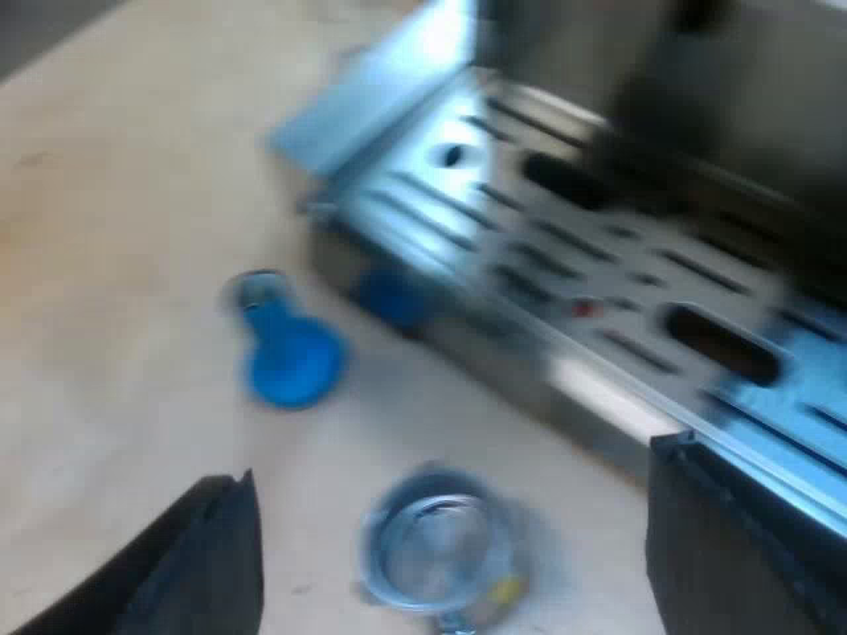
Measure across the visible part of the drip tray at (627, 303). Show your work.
Real span ≈ 13.2 cm
Edge pixels: (544, 417), (690, 175)
Apparent span = √((690 − 544)² + (417 − 175)²) = 283 px
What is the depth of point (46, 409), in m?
0.433
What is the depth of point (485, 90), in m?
0.430
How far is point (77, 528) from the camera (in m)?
0.390
